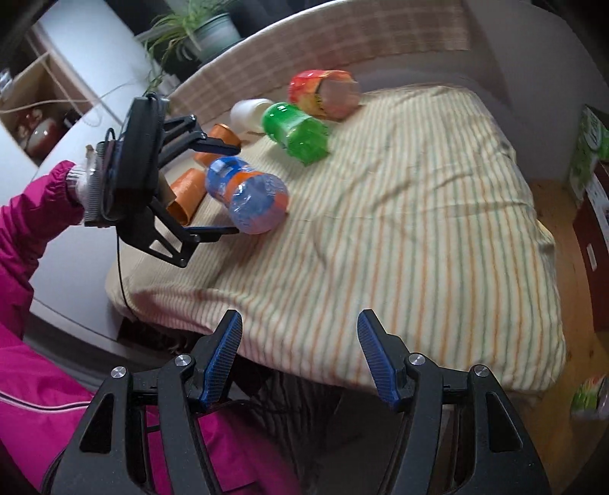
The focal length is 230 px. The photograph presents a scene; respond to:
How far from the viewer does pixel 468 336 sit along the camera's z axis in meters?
0.111

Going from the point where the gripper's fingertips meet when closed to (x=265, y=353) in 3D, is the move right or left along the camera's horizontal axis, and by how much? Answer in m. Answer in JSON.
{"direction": "left", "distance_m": 0.030}

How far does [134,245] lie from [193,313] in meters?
0.102

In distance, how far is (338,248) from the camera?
193 mm

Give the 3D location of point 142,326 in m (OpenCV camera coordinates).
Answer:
(-0.559, 0.256, 0.664)

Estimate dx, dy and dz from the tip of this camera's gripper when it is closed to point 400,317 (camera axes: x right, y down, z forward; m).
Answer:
(0.065, 0.006, 0.012)

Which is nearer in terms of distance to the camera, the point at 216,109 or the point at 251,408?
the point at 251,408

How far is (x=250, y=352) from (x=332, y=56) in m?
0.458

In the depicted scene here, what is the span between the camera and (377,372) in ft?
0.265

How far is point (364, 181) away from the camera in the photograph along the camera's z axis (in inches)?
8.61

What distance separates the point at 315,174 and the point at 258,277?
138 millimetres

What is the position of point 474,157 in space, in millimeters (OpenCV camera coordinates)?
(174, -96, 173)

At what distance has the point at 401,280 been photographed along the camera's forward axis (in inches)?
6.03

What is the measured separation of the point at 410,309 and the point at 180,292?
0.250 m

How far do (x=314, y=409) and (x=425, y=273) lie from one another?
12.67 inches

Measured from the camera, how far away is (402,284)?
15.2 centimetres

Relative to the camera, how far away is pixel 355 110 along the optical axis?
12.21 inches

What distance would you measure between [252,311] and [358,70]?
419 mm

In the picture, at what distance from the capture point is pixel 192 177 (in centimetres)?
34.7

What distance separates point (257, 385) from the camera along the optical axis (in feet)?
1.352

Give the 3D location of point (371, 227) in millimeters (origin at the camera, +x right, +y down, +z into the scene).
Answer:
(59, -21, 188)

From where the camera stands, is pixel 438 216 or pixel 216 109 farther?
pixel 216 109

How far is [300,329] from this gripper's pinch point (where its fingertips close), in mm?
47

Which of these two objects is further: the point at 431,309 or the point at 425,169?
the point at 425,169

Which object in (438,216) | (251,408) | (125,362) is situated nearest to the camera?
(438,216)

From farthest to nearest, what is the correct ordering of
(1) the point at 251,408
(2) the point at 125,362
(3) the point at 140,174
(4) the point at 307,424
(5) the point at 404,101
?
1. (2) the point at 125,362
2. (1) the point at 251,408
3. (4) the point at 307,424
4. (5) the point at 404,101
5. (3) the point at 140,174

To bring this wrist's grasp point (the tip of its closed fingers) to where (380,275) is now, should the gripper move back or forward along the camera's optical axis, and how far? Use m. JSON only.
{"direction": "forward", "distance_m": 0.034}
